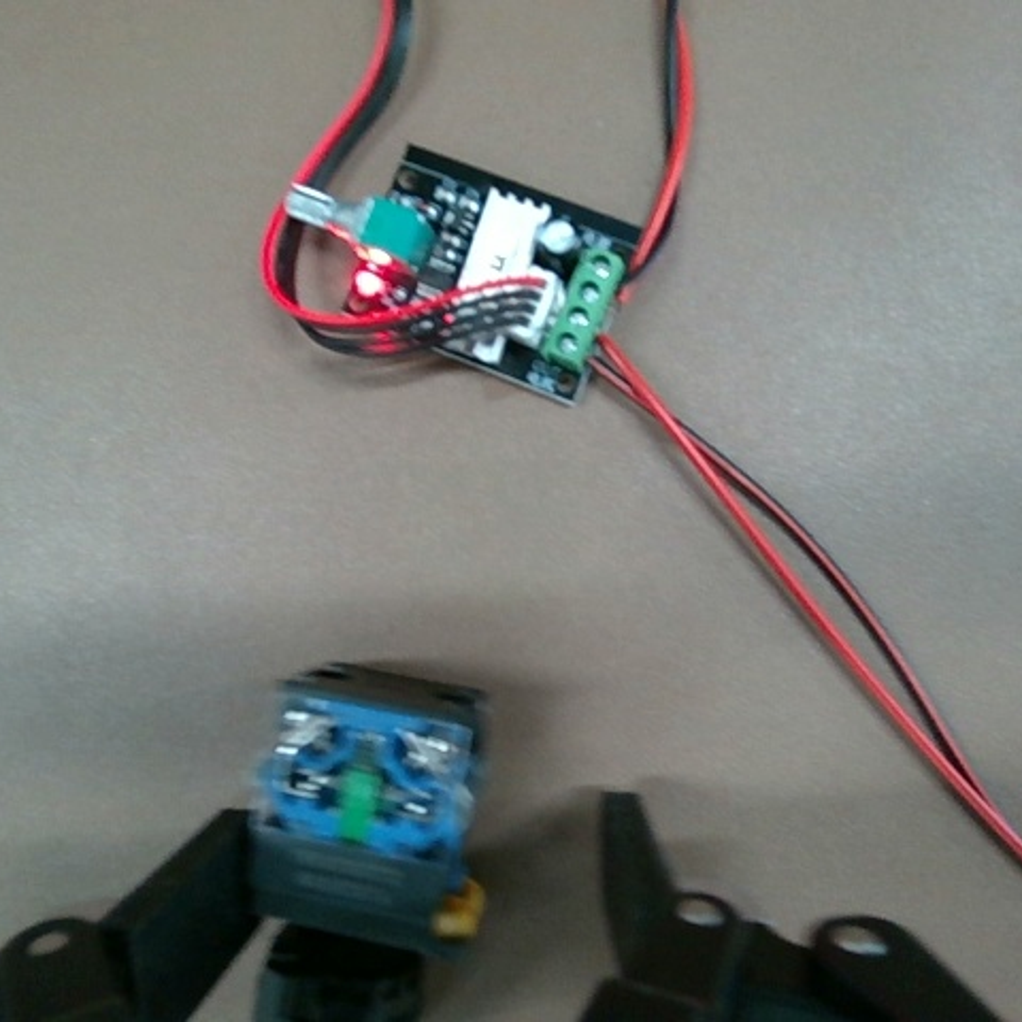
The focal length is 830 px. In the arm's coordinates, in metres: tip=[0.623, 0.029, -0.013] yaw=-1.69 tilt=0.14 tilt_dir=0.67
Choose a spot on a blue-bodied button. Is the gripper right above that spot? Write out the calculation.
Blue-bodied button: pixel (360, 801)
Where the gripper would land: (431, 832)
Gap right in the picture ≈ -0.004 m
Gap up in the picture ≈ 0.019 m
Picture right, in the arm's axes = (cos(yaw), sin(yaw)) = (cos(-1.69), sin(-1.69)) = (-0.119, -0.993)
Picture up, in the arm's axes = (-sin(yaw), cos(yaw)) = (0.993, -0.119)
Move = gap right × picture right + gap up × picture up = -0.004 × (-0.119, -0.993) + 0.019 × (0.993, -0.119) = (0.019, 0.002) m
New position = tip + move = (0.623, 0.029) + (0.019, 0.002) = (0.642, 0.031) m
Length of the move = √(0.019² + 0.002²) = 0.019 m
Lined up (within 0.02 m)? 0.019 < 0.02, so yes
